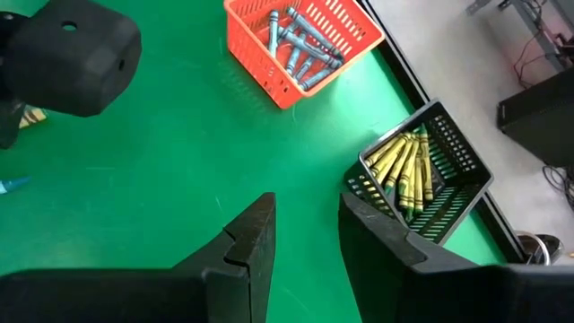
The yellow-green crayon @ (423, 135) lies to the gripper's right.
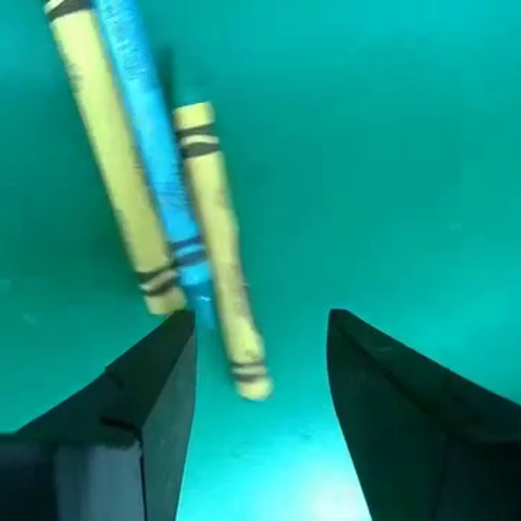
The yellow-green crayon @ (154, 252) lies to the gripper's left.
